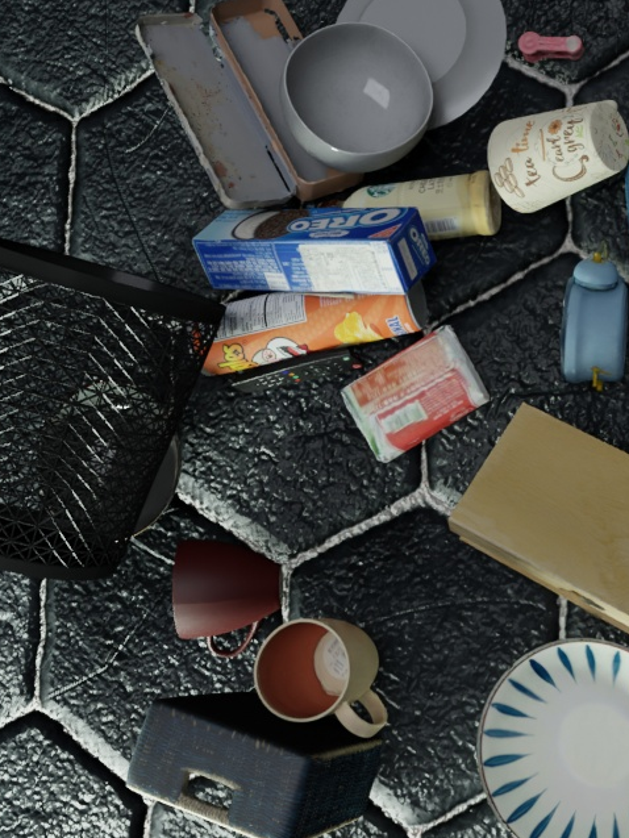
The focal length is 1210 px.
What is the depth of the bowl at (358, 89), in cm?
107.2
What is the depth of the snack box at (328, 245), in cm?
106.1
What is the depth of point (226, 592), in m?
1.033
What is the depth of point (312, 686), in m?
0.974
